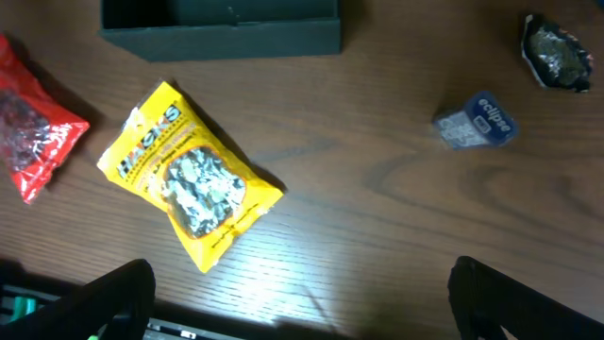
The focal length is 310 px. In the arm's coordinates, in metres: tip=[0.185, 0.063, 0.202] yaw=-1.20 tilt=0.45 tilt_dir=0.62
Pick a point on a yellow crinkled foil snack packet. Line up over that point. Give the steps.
Yellow crinkled foil snack packet: at (166, 160)
Where the gripper would land: (325, 203)
Gap right in the picture ~ -0.150 m
Gap up in the picture ~ 0.043 m
Picture right, in the arm's axes = (cos(yaw), sin(yaw)) = (cos(-1.20), sin(-1.20)) = (0.362, -0.932)
Picture up, in the arm's axes = (-sin(yaw), cos(yaw)) = (0.932, 0.362)
Move = gap right * picture right + gap up * picture up = -0.150 * (0.362, -0.932) + 0.043 * (0.932, 0.362) = (-0.014, 0.155) m
Target = tip + move = (0.185, 0.063) + (-0.014, 0.155) = (0.171, 0.218) m
Length of the move = sqrt((-0.014)**2 + 0.155**2) = 0.156 m
Lined up to begin with (within 0.02 m)? 0.156 >= 0.02, so no
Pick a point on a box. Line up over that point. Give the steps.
Box: at (168, 29)
Where the gripper would land: (325, 203)
Gap right in the picture ~ -0.119 m
Gap up in the picture ~ 0.143 m
Picture right, in the arm's axes = (cos(yaw), sin(yaw)) = (cos(-1.20), sin(-1.20)) = (0.362, -0.932)
Picture up, in the arm's axes = (-sin(yaw), cos(yaw)) = (0.932, 0.362)
Move = gap right * picture right + gap up * picture up = -0.119 * (0.362, -0.932) + 0.143 * (0.932, 0.362) = (0.090, 0.163) m
Target = tip + move = (0.185, 0.063) + (0.090, 0.163) = (0.275, 0.226) m
Length of the move = sqrt(0.090**2 + 0.163**2) = 0.186 m
Lined up to begin with (within 0.02 m)? 0.186 >= 0.02, so no
